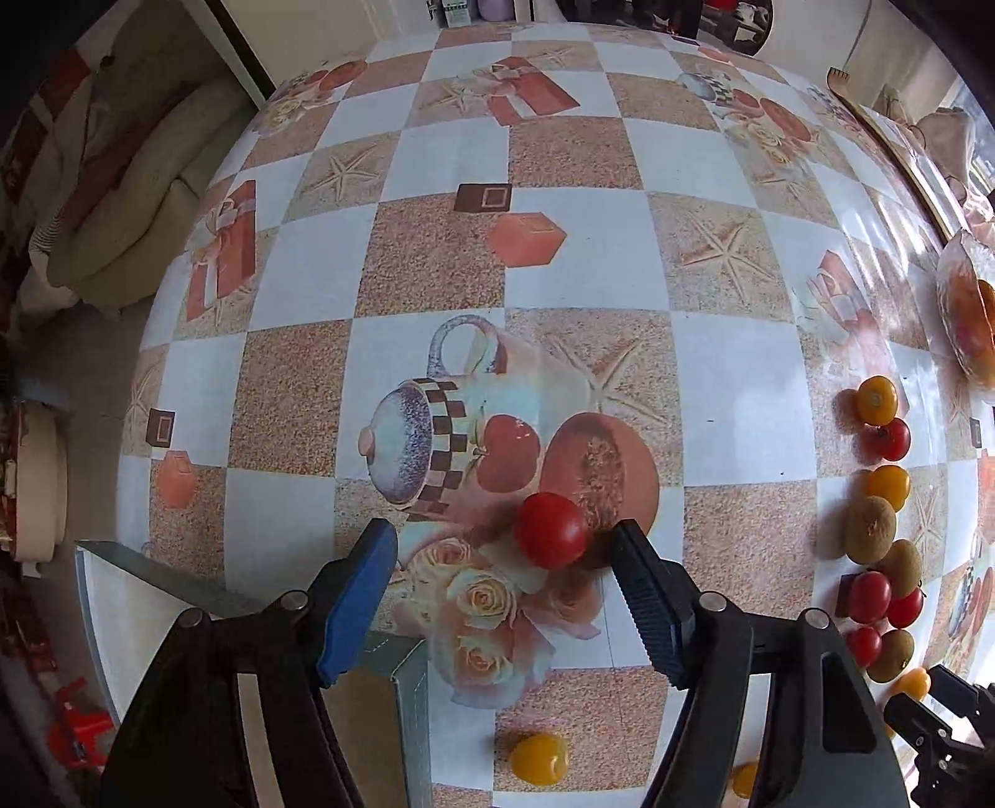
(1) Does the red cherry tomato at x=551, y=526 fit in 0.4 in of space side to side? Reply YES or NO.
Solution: NO
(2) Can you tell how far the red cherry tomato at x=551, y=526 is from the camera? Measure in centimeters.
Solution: The red cherry tomato at x=551, y=526 sits about 10.7 cm away.
